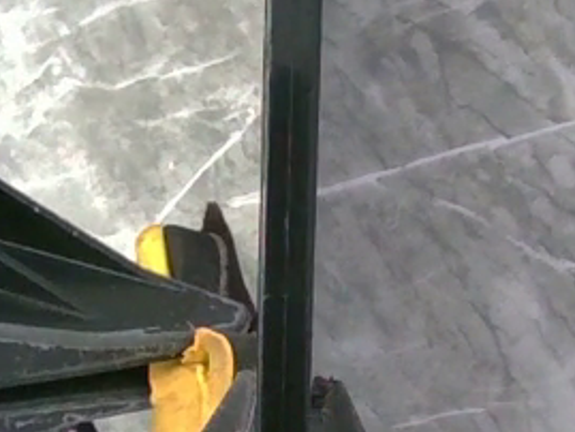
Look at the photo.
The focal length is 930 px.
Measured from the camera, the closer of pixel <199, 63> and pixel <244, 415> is pixel <244, 415>.
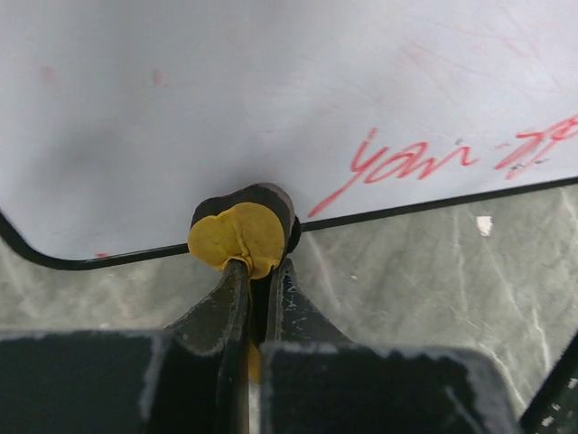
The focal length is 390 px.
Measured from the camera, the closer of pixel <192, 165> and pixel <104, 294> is pixel <192, 165>.
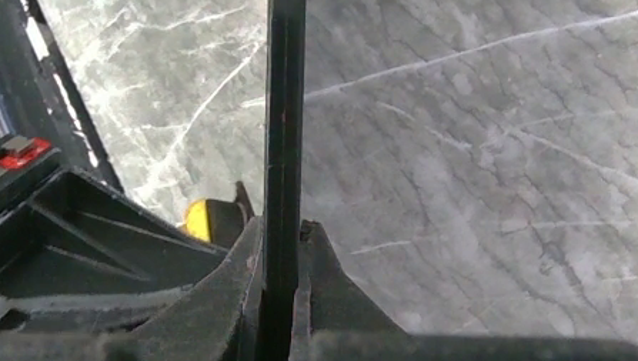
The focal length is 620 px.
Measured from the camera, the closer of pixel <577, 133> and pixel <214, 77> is pixel <577, 133>.
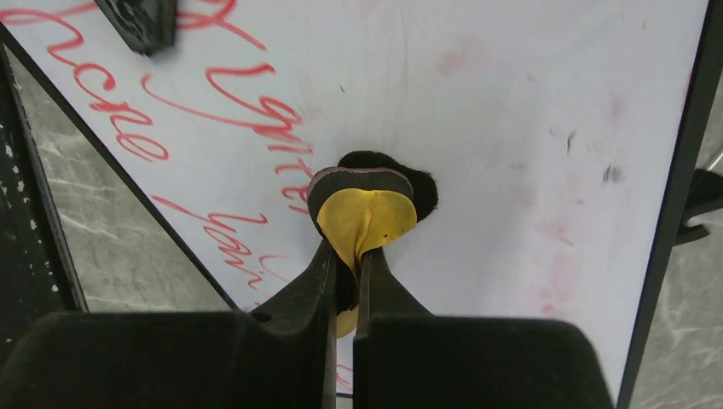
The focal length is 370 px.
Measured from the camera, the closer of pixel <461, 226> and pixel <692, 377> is pixel <461, 226>.
